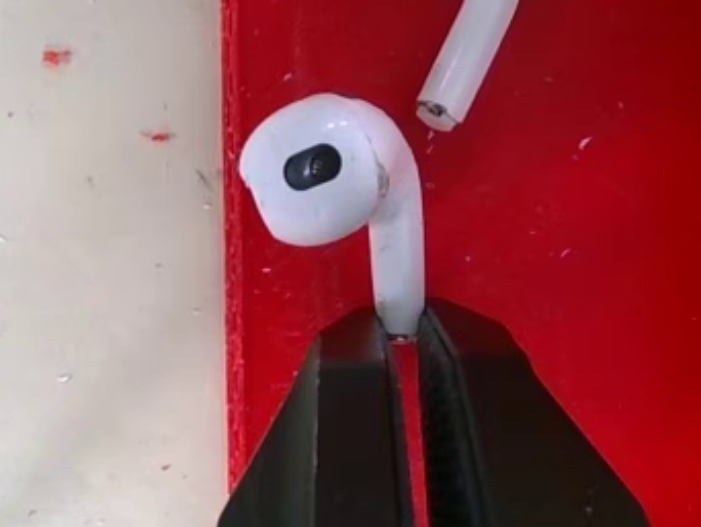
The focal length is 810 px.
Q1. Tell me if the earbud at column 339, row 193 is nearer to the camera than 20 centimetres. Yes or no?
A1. Yes.

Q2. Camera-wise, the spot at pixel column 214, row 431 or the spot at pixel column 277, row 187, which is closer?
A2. spot at pixel column 277, row 187

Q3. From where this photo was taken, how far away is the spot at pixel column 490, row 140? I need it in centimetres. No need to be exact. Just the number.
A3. 11

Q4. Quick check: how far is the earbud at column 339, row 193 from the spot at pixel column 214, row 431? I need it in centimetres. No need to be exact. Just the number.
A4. 4

